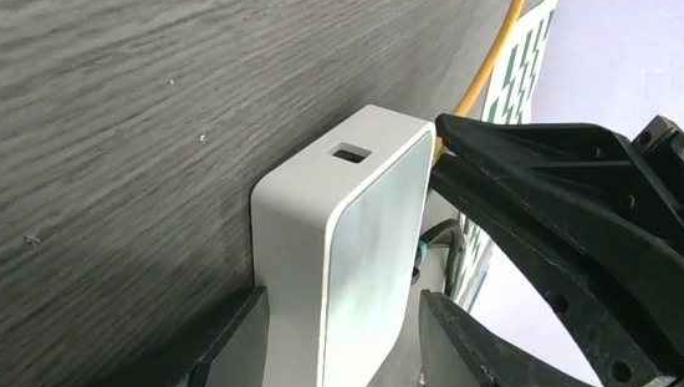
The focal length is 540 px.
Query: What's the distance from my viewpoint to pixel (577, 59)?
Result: The distance between the lens and pixel (577, 59) is 70 cm.
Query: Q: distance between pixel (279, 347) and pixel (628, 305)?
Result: A straight line from pixel (279, 347) to pixel (628, 305) would be 13 cm long.
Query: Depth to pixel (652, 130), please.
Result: Pixel (652, 130) is at a depth of 22 cm.
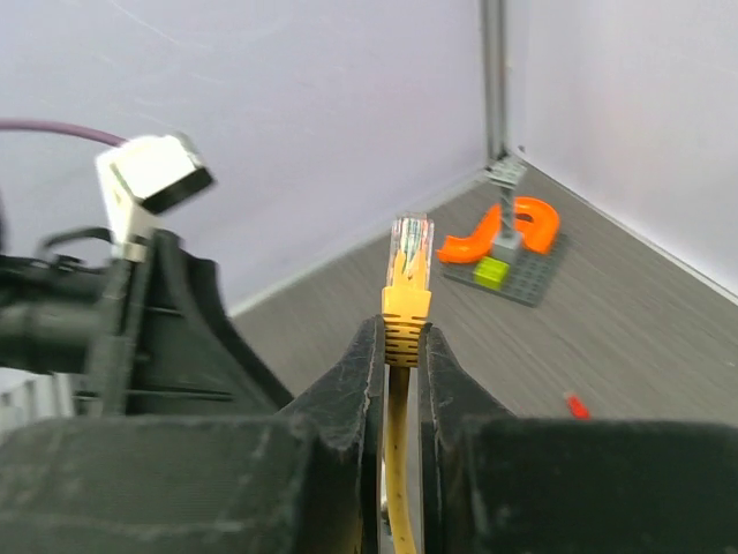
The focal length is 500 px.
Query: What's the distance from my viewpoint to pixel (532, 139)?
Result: The distance between the lens and pixel (532, 139) is 76 cm.
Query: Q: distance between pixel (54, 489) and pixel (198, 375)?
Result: A straight line from pixel (54, 489) to pixel (198, 375) would be 23 cm long.
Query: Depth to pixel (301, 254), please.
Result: Pixel (301, 254) is at a depth of 78 cm.
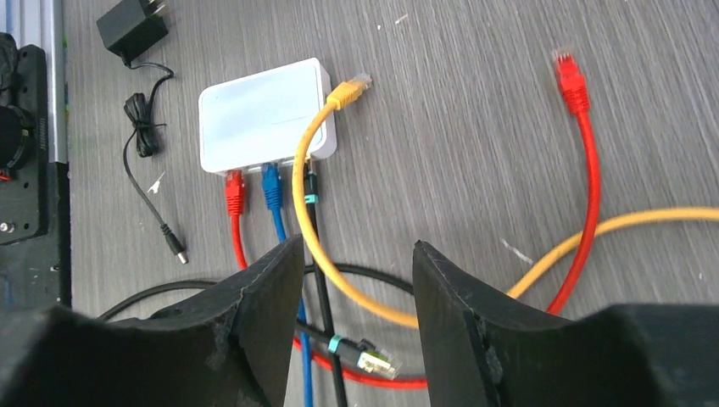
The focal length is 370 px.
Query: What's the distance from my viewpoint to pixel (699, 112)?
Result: The distance between the lens and pixel (699, 112) is 21 cm.
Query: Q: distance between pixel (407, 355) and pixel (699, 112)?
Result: A straight line from pixel (407, 355) to pixel (699, 112) would be 23 cm long.
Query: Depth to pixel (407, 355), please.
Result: Pixel (407, 355) is at a depth of 24 cm.
